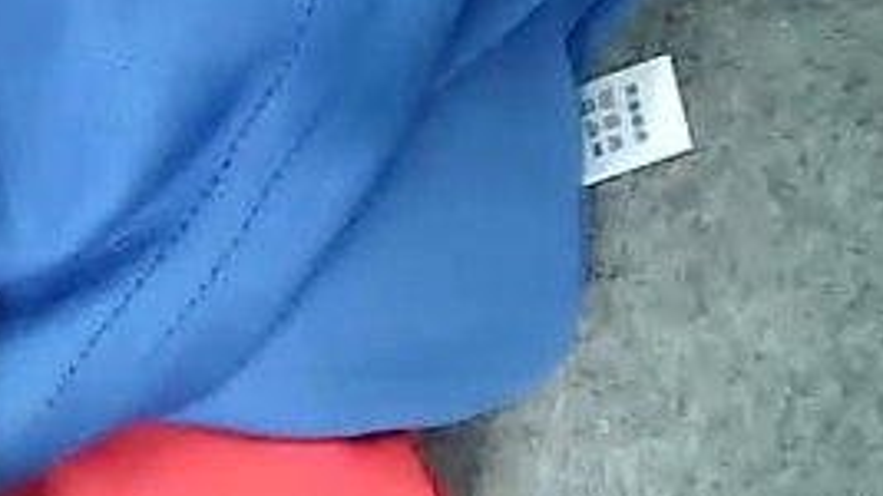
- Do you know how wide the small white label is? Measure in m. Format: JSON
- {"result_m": 0.014}
